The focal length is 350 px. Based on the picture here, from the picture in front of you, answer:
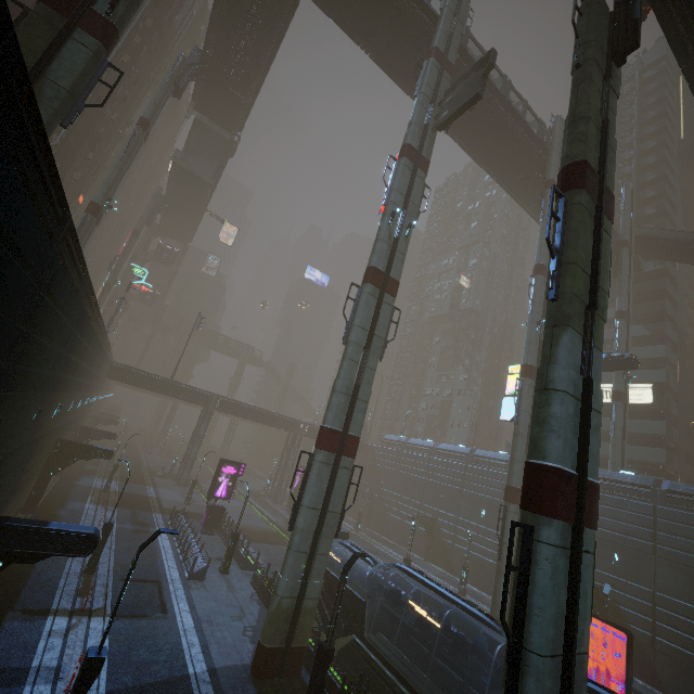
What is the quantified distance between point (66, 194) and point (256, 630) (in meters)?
45.2

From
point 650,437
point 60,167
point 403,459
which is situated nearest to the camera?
point 60,167

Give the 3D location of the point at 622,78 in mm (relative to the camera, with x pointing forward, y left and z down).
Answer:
(56281, -44761, -43530)

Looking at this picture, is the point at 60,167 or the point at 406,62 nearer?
the point at 406,62

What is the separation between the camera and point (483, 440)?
64.6 metres

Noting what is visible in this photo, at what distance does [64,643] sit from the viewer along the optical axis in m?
12.9

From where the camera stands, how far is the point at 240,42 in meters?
30.8

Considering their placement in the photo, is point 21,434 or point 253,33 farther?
point 253,33

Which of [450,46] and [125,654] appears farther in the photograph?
[450,46]

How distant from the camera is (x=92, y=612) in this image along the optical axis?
1516cm

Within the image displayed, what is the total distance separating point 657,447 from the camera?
38.4m

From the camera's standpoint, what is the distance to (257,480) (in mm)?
67125

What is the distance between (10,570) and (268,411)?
3632 centimetres

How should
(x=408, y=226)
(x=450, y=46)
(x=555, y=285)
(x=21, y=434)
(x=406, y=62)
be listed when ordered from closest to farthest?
(x=555, y=285) < (x=21, y=434) < (x=408, y=226) < (x=450, y=46) < (x=406, y=62)

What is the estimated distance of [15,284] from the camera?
692cm

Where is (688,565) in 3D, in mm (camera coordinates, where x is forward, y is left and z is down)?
(24609, -24186, 15496)

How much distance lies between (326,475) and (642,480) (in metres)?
29.0

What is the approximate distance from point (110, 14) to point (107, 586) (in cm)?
2528

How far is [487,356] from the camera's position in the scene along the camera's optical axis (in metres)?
66.1

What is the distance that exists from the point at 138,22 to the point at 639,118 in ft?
223

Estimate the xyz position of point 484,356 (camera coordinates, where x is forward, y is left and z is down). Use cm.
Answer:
(6556, -2592, 174)

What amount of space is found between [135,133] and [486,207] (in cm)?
7163

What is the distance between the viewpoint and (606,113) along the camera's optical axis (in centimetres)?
1152
